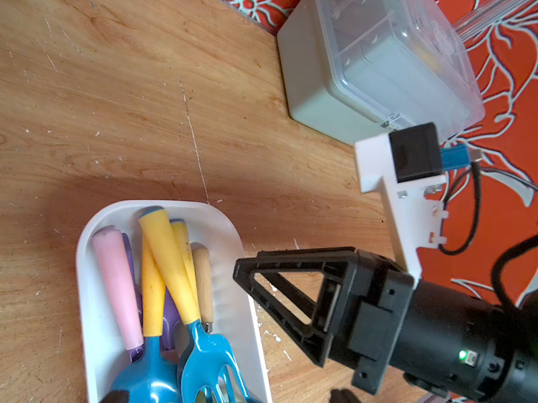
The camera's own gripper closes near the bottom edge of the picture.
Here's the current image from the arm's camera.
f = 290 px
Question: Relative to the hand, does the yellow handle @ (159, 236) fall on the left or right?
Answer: Looks like left.

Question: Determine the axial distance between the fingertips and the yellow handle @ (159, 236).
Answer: About 18.4 cm.

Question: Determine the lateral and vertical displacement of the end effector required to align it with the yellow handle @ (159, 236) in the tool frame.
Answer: Shift 6.3 cm left and 3.5 cm down.

